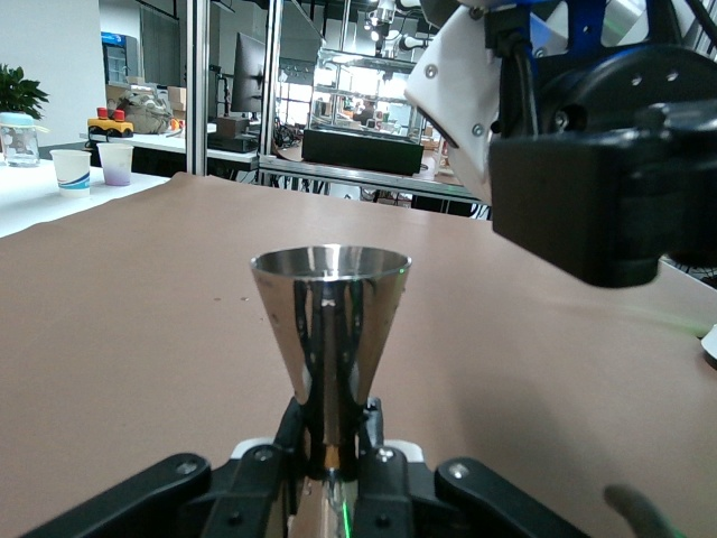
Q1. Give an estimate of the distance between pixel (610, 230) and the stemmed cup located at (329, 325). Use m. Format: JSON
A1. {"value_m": 0.083}

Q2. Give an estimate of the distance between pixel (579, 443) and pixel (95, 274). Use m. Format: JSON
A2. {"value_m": 0.553}

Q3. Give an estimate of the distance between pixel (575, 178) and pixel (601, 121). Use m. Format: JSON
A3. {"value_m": 0.060}

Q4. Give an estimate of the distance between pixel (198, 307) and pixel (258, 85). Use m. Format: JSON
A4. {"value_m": 1.737}

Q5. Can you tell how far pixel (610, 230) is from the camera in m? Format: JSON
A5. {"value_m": 0.122}

